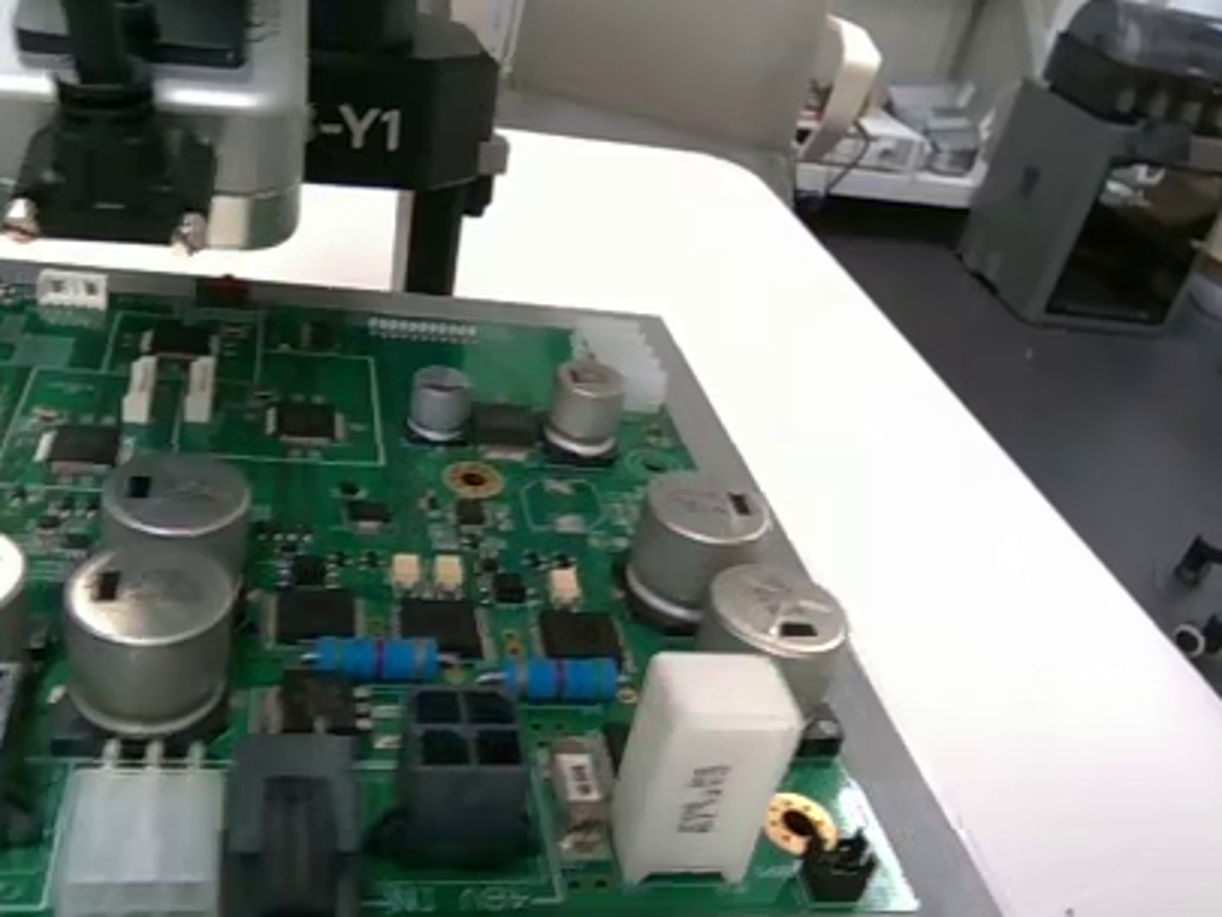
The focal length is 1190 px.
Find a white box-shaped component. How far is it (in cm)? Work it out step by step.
Position in the image: (701, 761)
Opposite edges: (625, 748), (773, 790)
Span in the image = sqrt((773 - 625)**2 + (790 - 748)**2) = 154 px
Physical span ~ 1.5 cm
Distance from the camera = focal length * physical span / span in the image = 1190 * 1.5 / 154 = 11.6 cm
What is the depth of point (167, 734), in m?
0.128
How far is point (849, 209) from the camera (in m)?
3.012
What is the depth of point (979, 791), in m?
0.365
